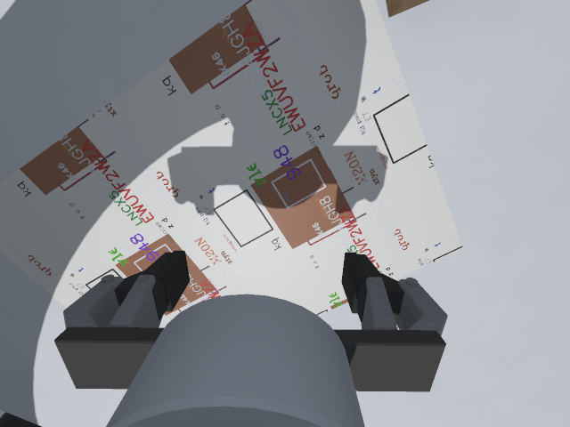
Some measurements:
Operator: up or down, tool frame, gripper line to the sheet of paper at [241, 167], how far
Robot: 1.7 in up
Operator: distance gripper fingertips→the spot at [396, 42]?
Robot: 5.8 in
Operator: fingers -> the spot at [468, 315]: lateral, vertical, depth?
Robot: 6.7 in right, 3.4 in down, 2.1 in forward
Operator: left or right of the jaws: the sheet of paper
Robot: left
